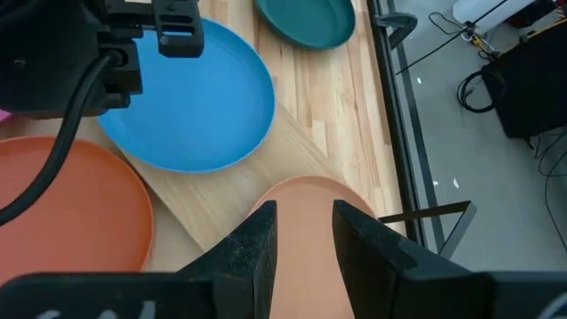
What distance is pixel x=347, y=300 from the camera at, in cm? about 35.4 centimetres
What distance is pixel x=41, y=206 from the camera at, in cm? about 29.3 centimetres
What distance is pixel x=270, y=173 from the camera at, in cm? about 35.8 centimetres
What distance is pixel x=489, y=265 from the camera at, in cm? about 163.0 centimetres
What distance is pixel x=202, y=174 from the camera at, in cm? about 32.5 centimetres
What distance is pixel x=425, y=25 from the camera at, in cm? about 220.8 centimetres
